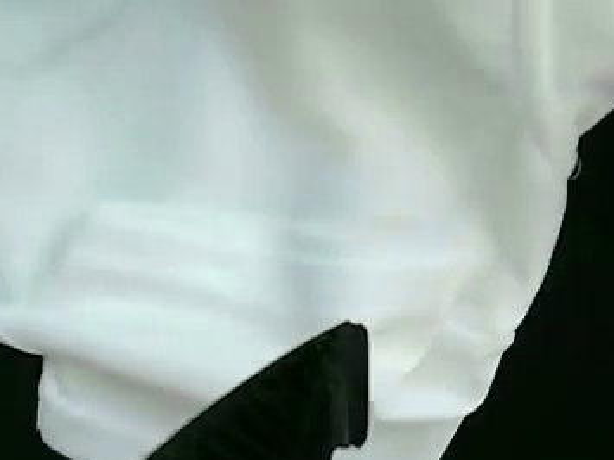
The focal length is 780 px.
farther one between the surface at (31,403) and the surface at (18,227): The surface at (31,403)
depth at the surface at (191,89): 7.4 in
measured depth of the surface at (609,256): 8.5 in
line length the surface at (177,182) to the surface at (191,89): 0.9 in
